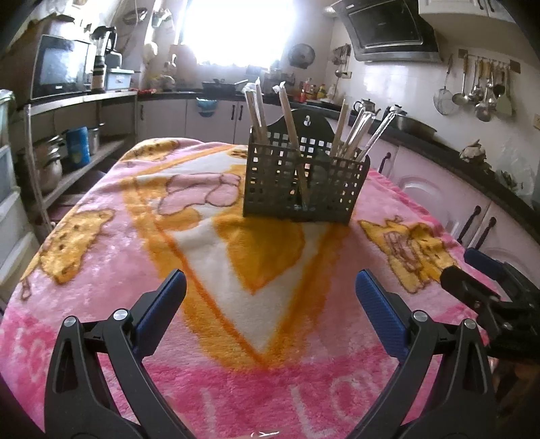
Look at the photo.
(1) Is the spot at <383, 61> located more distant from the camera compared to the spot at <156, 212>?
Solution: Yes
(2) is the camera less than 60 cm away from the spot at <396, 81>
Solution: No
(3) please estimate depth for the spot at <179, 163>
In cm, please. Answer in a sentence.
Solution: The estimated depth of the spot at <179, 163> from the camera is 44.2 cm.
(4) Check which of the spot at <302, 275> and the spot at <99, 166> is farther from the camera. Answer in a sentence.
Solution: Out of the spot at <302, 275> and the spot at <99, 166>, the one further from the camera is the spot at <99, 166>.
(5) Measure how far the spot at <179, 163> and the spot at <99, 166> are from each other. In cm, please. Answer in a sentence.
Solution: The spot at <179, 163> and the spot at <99, 166> sit about 103.6 cm from each other.
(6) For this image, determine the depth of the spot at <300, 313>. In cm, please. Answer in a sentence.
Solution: The distance between the lens and the spot at <300, 313> is 17.7 cm.
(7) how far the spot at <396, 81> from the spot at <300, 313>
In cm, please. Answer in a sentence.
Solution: The vector from the spot at <396, 81> to the spot at <300, 313> has a length of 161.0 cm.
